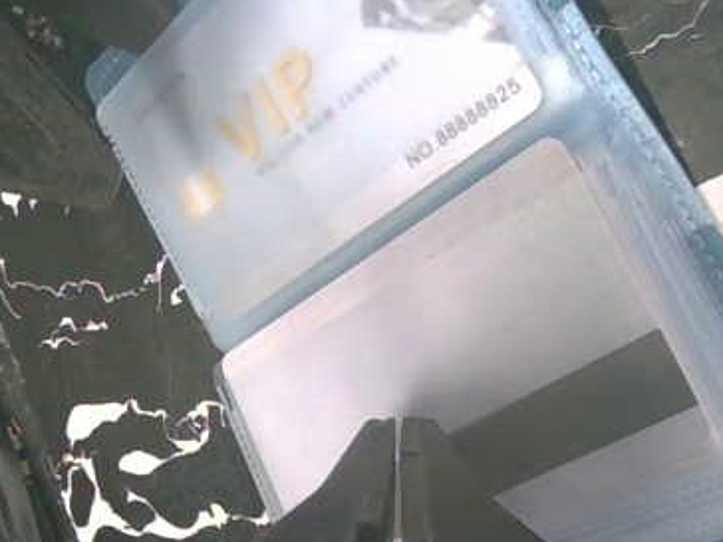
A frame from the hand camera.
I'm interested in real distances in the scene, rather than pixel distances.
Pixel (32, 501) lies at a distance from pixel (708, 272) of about 206 mm.
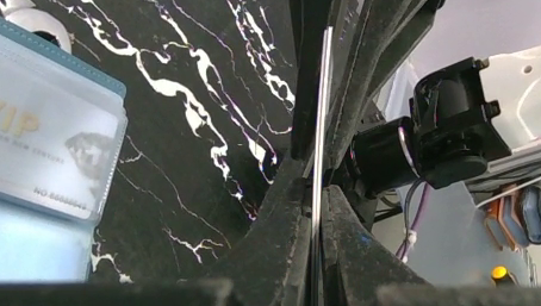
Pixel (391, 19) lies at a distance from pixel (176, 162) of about 205 mm.
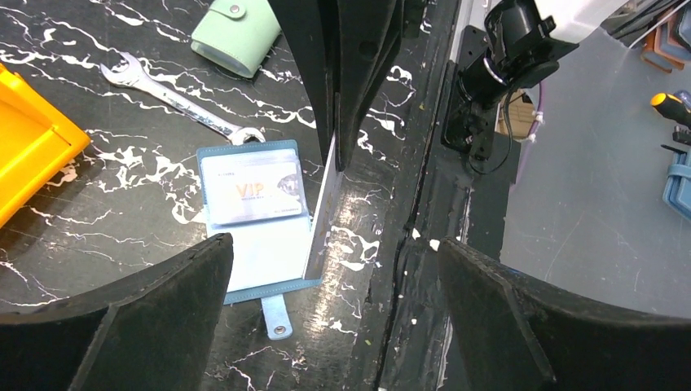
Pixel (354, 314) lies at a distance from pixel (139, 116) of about 302 mm.
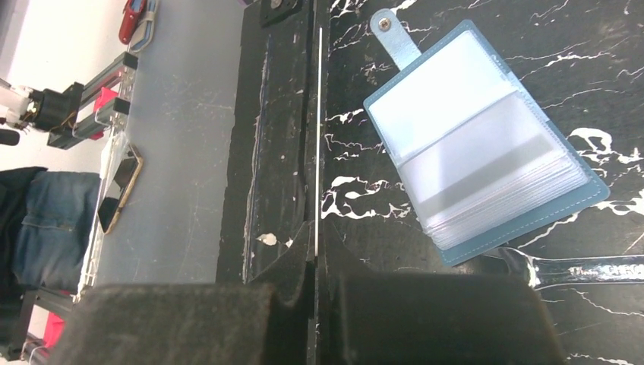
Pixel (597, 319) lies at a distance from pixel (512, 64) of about 171 mm.
